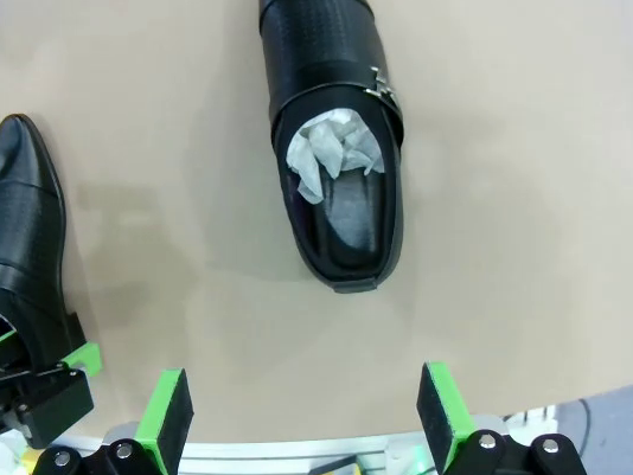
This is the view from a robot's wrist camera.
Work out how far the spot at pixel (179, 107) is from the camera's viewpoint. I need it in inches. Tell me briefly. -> I'd say 13.1 in.
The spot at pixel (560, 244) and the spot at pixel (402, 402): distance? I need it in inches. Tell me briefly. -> The distance is about 7.7 in.
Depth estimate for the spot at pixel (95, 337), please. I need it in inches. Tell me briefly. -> Its depth is about 14.8 in.
